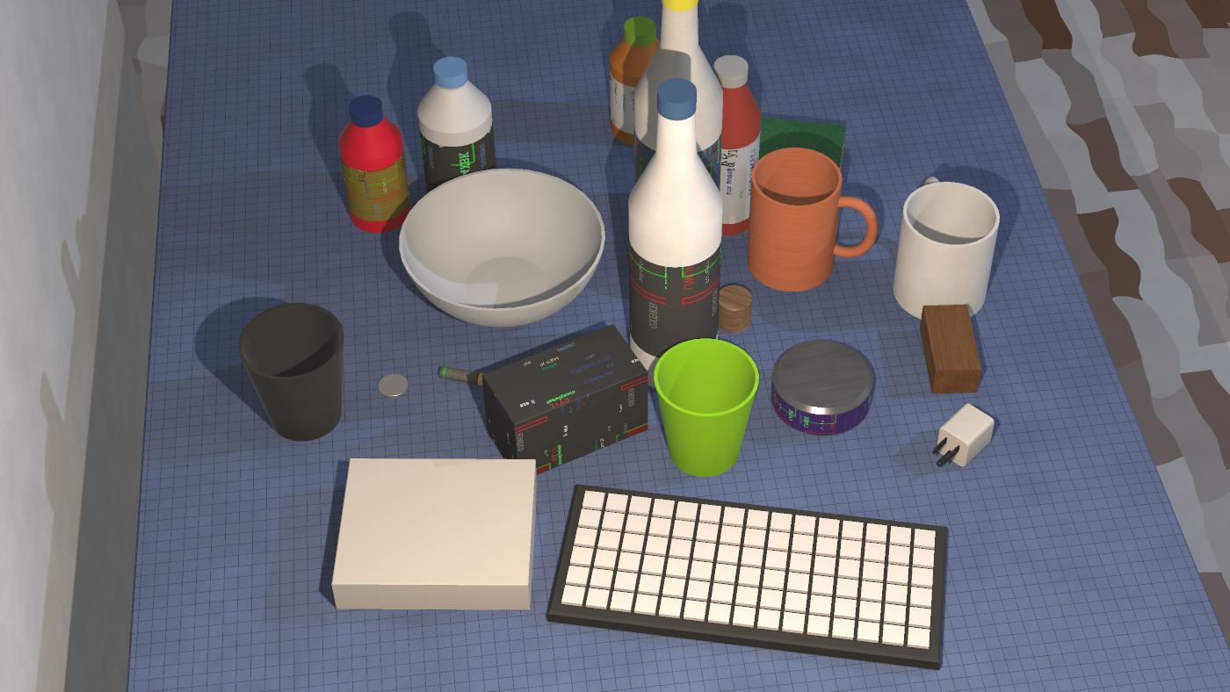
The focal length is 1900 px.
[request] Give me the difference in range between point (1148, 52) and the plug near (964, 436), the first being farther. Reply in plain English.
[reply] Point (1148, 52) sits 1.39 m further back.
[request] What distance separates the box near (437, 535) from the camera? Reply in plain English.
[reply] I'd say 1.49 m.
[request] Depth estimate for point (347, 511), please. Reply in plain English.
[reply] Estimated at 1.51 m.
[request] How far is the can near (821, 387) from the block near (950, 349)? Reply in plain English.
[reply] My estimate is 0.12 m.
